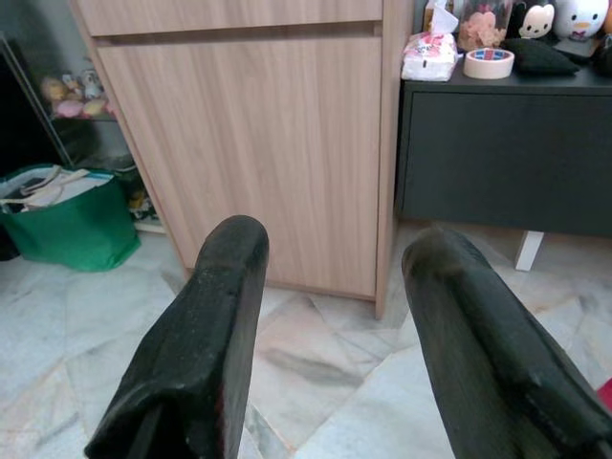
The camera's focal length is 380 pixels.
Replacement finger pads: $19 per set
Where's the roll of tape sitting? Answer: It's on top of the black cabinet, next to the tissue pack.
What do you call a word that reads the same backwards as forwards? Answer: A palindrome
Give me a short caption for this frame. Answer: Gripper facing furniture on a marble-look floor
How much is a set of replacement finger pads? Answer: $19 per set
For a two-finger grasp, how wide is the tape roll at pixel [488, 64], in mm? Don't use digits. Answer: Ninety millimetres.
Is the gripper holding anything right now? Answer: No, there's nothing between its two fingers.
